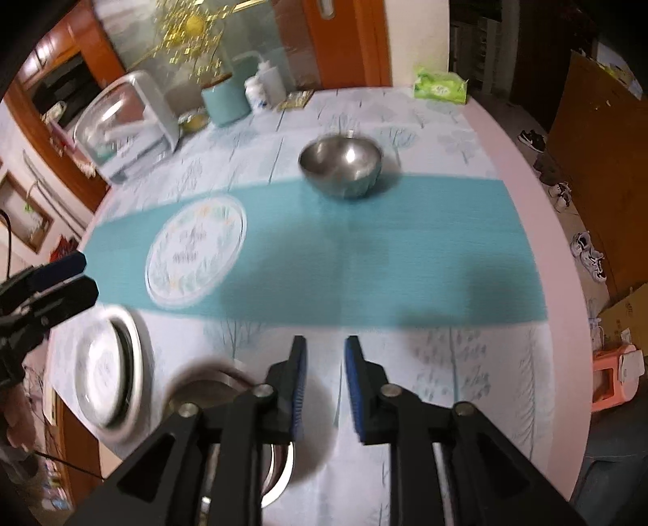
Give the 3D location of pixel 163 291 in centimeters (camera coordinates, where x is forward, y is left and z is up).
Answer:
(31.5, 24.3, -1.9)

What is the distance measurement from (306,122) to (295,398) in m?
0.524

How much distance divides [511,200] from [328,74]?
556mm

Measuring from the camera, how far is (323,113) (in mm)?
458

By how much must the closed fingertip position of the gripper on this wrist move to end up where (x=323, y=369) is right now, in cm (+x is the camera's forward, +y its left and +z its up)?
(10.4, 0.3, -5.3)

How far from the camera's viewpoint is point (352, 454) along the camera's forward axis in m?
0.190

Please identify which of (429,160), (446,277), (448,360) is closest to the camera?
(448,360)

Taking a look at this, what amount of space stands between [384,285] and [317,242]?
0.322 feet

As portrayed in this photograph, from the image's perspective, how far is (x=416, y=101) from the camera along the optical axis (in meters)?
0.440

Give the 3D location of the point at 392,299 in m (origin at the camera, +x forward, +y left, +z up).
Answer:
(0.253, -0.070, -0.022)

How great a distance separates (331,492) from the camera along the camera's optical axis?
174 millimetres

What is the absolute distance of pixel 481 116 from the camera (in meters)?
0.387

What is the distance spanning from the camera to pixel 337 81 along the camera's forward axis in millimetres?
515

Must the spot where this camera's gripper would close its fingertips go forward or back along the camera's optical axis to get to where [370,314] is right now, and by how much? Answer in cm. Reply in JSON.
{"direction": "forward", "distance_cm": 12.1}

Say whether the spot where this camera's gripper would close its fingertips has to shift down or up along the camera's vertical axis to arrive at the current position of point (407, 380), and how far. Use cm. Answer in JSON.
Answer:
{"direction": "down", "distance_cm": 6.1}

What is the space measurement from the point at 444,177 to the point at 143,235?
0.545m

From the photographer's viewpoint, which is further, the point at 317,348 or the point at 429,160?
the point at 429,160

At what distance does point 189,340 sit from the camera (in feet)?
0.896

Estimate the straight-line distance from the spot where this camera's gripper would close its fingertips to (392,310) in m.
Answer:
0.136

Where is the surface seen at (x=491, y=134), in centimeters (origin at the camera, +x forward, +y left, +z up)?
(35.3, -33.7, 29.1)

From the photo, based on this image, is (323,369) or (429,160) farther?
(429,160)

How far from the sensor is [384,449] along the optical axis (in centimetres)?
18.7

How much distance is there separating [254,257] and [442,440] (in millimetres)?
291

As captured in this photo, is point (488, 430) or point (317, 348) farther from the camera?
point (317, 348)

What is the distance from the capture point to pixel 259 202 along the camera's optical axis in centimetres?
35.4

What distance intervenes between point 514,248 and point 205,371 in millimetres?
376

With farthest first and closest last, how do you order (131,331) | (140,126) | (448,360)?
(140,126), (131,331), (448,360)
